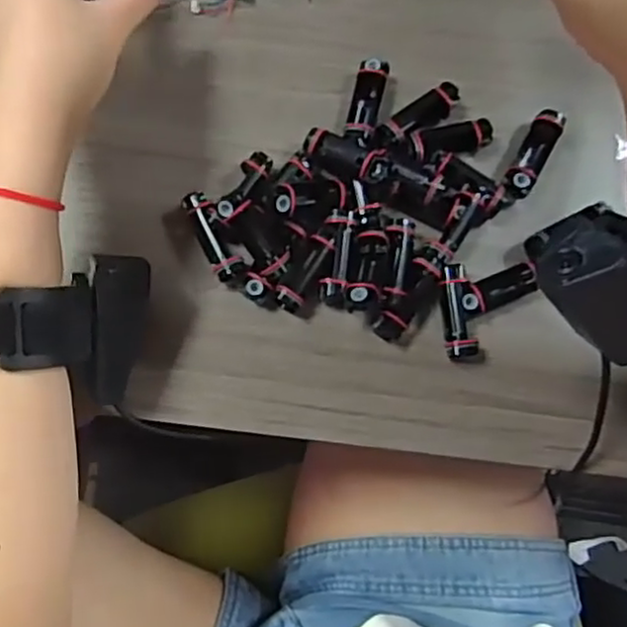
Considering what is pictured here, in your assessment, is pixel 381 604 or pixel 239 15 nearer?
pixel 239 15

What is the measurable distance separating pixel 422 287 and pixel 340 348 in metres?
0.055

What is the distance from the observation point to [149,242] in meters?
0.375

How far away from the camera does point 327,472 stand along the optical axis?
1.867 feet

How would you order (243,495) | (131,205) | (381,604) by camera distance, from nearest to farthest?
1. (131,205)
2. (381,604)
3. (243,495)

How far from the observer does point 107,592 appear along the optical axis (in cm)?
40.9

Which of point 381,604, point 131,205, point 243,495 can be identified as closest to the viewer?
point 131,205

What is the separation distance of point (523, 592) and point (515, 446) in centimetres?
17.2

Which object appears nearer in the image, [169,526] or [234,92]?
[234,92]

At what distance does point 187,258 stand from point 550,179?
0.208 meters

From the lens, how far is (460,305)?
0.376m

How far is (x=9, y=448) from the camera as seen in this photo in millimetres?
288

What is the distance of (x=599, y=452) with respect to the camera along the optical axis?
15.26 inches

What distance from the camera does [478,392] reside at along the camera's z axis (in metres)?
0.384

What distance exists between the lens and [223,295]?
371 millimetres

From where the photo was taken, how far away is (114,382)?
0.333 meters

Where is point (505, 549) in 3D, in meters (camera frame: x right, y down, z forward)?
(0.136, 0.171, 0.500)

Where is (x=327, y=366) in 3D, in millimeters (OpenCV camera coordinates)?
(6, 30, 376)

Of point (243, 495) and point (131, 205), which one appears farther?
point (243, 495)

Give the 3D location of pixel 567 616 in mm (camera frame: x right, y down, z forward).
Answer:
(188, 229, 522)

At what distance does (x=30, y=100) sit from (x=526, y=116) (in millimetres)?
268

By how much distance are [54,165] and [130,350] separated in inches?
3.73

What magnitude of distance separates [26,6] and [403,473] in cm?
41.3
